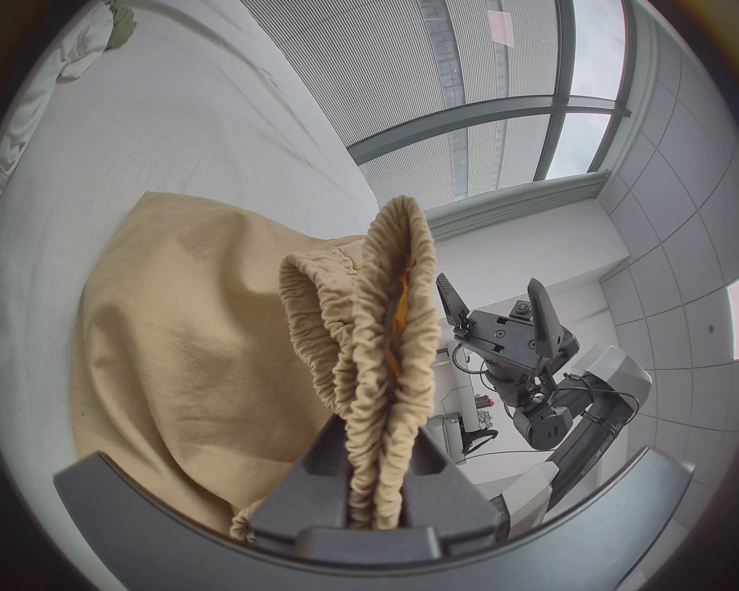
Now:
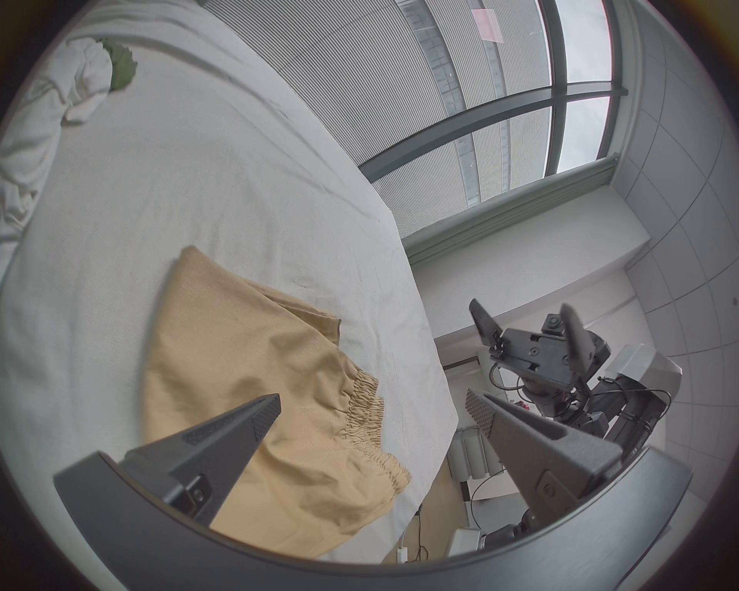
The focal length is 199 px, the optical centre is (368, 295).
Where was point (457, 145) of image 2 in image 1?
[451, 140]
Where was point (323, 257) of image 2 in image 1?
[294, 229]
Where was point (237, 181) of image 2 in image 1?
[213, 142]
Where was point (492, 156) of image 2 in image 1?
[483, 154]
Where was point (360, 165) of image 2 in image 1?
[349, 146]
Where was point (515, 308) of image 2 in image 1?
[488, 305]
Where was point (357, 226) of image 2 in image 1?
[336, 204]
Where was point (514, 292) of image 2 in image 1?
[489, 290]
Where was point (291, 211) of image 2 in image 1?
[266, 178]
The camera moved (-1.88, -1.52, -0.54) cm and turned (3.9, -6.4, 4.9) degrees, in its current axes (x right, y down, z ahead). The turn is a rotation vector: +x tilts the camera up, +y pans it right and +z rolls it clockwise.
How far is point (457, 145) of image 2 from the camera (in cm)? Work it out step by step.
Match in image 1: (451, 140)
Lens distortion: too large to triangulate
Depth ≈ 103.3 cm
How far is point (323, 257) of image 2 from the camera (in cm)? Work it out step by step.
Match in image 1: (294, 229)
Lens distortion: small
With the camera's turn undone = (294, 229) rotated by (-3.9, 6.4, -4.9) degrees = (315, 251)
Disparity in x = 315 - 323 = -8 px, too small to triangulate
Depth ≈ 35.2 cm
